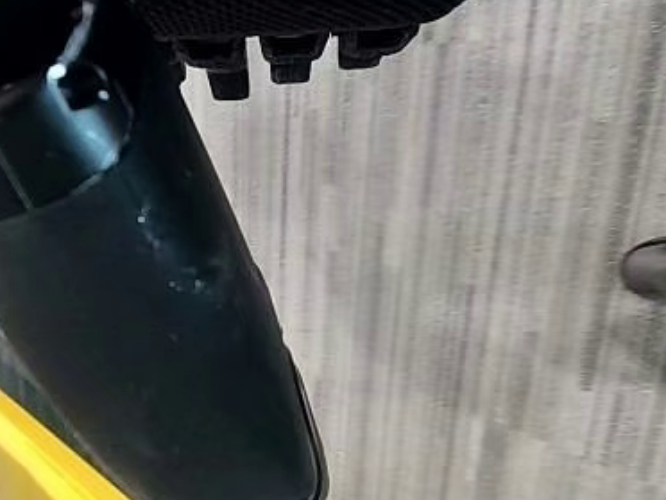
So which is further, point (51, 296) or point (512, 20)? point (512, 20)
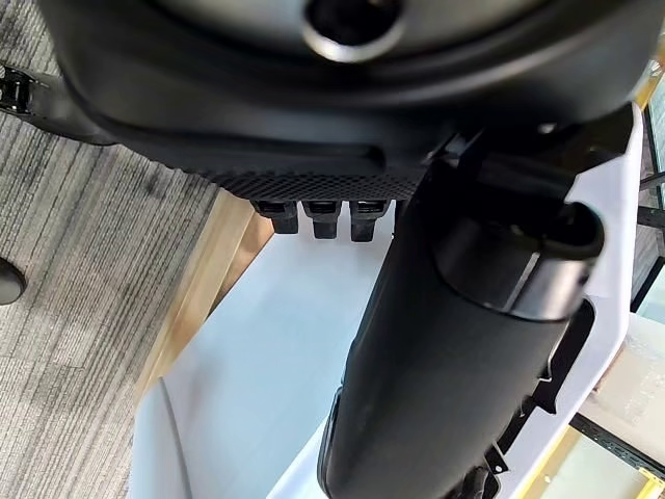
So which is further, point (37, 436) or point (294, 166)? point (37, 436)
